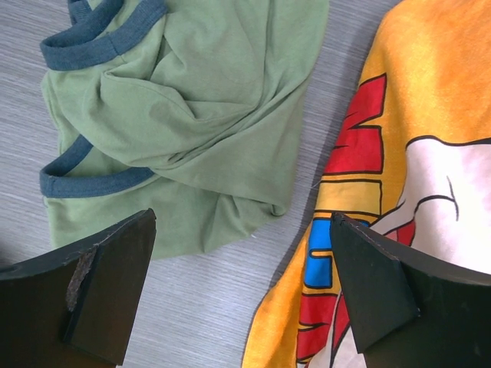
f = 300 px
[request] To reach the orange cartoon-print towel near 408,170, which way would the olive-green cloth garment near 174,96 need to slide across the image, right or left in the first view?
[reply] right
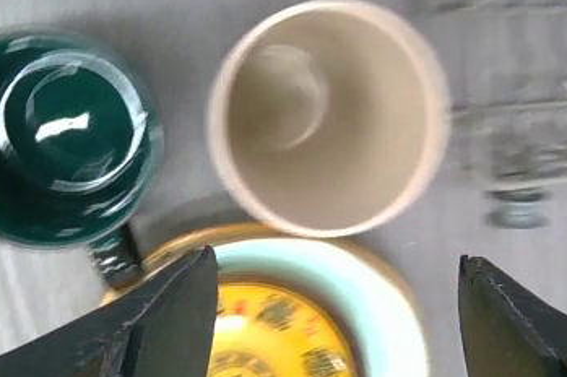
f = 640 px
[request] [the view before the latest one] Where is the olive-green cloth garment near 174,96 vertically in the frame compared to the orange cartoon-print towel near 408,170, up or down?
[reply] up
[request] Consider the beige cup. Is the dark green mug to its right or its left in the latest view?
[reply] left
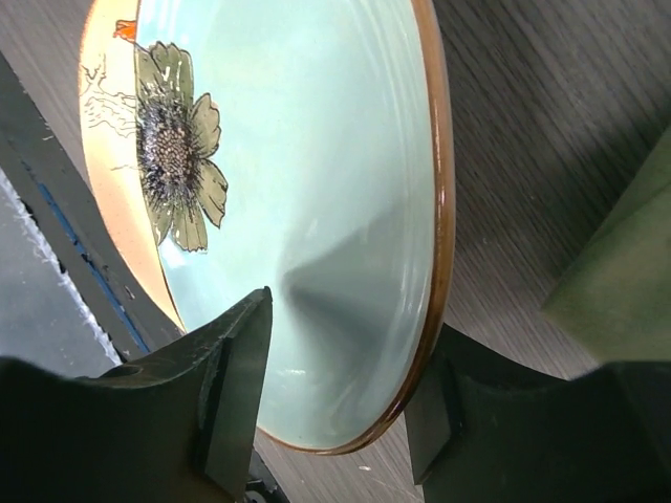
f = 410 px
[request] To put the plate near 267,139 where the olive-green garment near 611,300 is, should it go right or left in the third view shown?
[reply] right
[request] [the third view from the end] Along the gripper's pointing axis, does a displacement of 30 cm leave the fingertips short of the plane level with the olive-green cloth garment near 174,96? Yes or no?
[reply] No
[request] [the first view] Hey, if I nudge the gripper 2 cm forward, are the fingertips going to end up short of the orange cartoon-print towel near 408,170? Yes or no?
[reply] Yes
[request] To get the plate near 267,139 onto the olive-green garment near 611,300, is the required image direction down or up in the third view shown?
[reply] down
